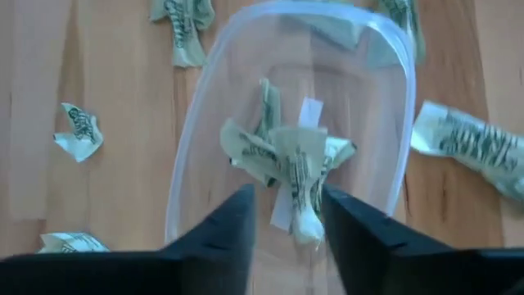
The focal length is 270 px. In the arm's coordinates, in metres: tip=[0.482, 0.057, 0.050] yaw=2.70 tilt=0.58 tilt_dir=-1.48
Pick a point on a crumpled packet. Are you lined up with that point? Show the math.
Crumpled packet: at (299, 201)
Spot straight below the gripper: (306, 191)
Gap right in the picture ≈ -0.005 m
Gap up in the picture ≈ -0.006 m
Picture right, in the arm's axes = (cos(yaw), sin(yaw)) = (cos(2.70), sin(2.70)) = (-0.904, 0.427)
Picture up, in the arm's axes = (-sin(yaw), cos(yaw)) = (-0.427, -0.904)
Move = gap right × picture right + gap up × picture up = -0.005 × (-0.904, 0.427) + (-0.006) × (-0.427, -0.904) = (0.007, 0.003) m
Target = tip + move = (0.482, 0.057) + (0.007, 0.003) = (0.489, 0.060) m
Length of the move = √(0.007² + 0.003²) = 0.008 m
Lined up (within 0.02 m)? 0.008 < 0.02, so yes
